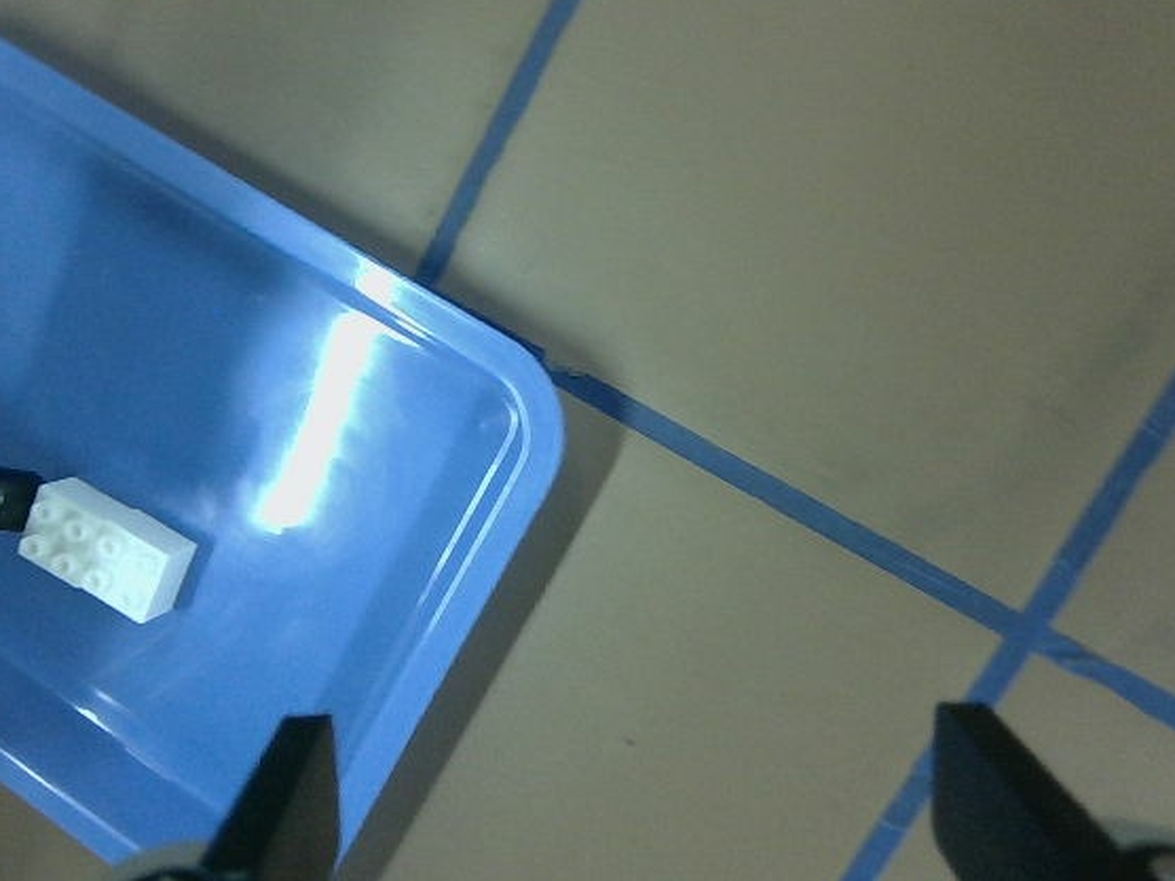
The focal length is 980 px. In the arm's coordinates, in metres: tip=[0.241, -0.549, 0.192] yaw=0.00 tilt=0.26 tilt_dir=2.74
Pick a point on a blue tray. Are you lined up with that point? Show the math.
Blue tray: pixel (108, 313)
Going straight down, the gripper lands at: (723, 530)
Gap right in the image ≈ -0.248 m
Gap up in the image ≈ 0.086 m
Image right, in the arm's axes = (cos(yaw), sin(yaw)) = (cos(0.00), sin(0.00)) = (1.000, 0.000)
Image up, in the arm's axes = (-sin(yaw), cos(yaw)) = (0.000, 1.000)
Move = gap right × image right + gap up × image up = -0.248 × (1.000, 0.000) + 0.086 × (0.000, 1.000) = (-0.248, 0.086) m
Target = tip + move = (0.241, -0.549) + (-0.248, 0.086) = (-0.007, -0.463) m
Length of the move = √((-0.248)² + 0.086²) = 0.262 m
Lined up (within 0.02 m)? 0.262 ≥ 0.02, so no
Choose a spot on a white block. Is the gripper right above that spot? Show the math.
White block: pixel (102, 546)
Going straight down, the gripper lands at: (723, 530)
Gap right in the image ≈ -0.241 m
Gap up in the image ≈ -0.007 m
Image right, in the arm's axes = (cos(yaw), sin(yaw)) = (cos(0.00), sin(0.00)) = (1.000, 0.000)
Image up, in the arm's axes = (-sin(yaw), cos(yaw)) = (0.000, 1.000)
Move = gap right × image right + gap up × image up = -0.241 × (1.000, 0.000) + (-0.007) × (0.000, 1.000) = (-0.241, -0.007) m
Target = tip + move = (0.241, -0.549) + (-0.241, -0.007) = (0.000, -0.556) m
Length of the move = √((-0.241)² + (-0.007)²) = 0.241 m
Lined up (within 0.02 m)? 0.241 ≥ 0.02, so no
